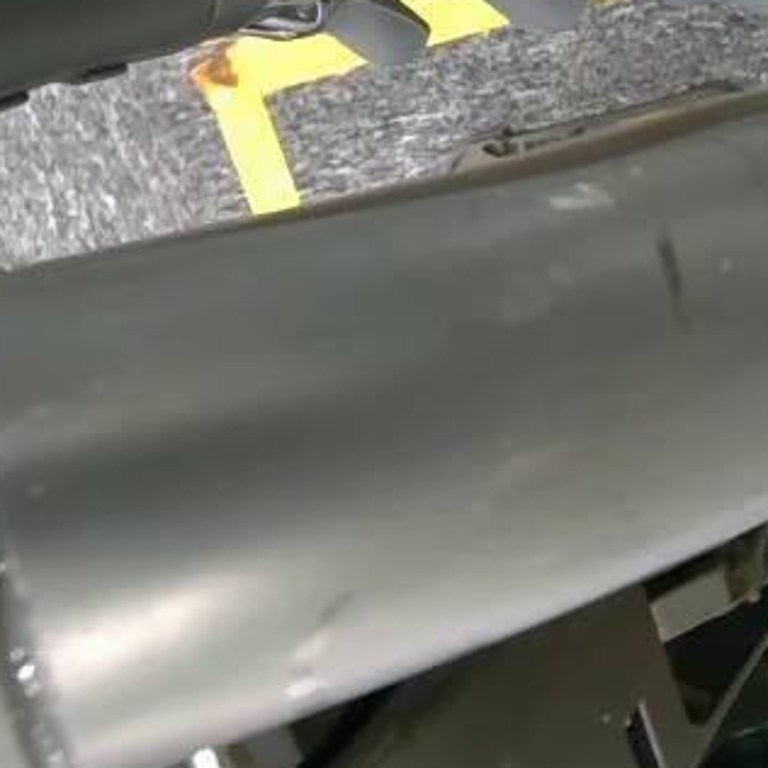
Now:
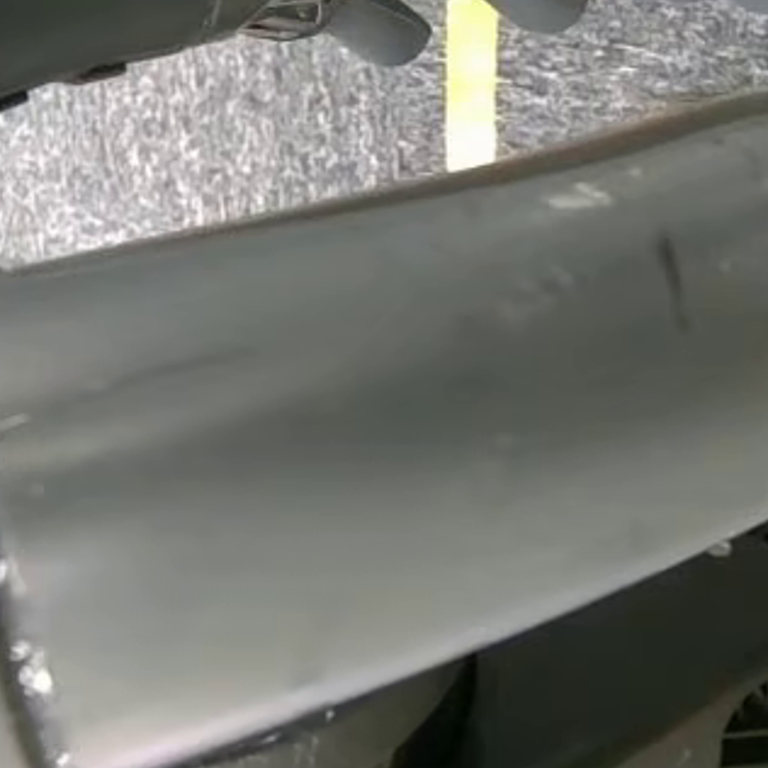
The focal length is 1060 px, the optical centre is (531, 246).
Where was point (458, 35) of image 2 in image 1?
[246, 167]
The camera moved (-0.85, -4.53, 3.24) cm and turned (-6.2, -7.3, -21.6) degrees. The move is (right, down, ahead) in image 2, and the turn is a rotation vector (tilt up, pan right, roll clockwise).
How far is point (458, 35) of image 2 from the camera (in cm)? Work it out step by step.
In image 1: (246, 167)
Lens distortion: small
With the camera's turn undone = (246, 167) rotated by (6.2, 7.3, 21.6) degrees = (450, -19)
Shift in y = -19 - 35 = -54 px
Pixels from centre = -19 - 246 = -265 px
Depth = (focal length * move down - pixels from centre * move ahead) / shift = (1060 * (-4.53) - (-265) * 3.24) / (-54) = (-4801.8 - (-858.6)) / (-54) = -3943.2 / (-54) = 73.0 cm
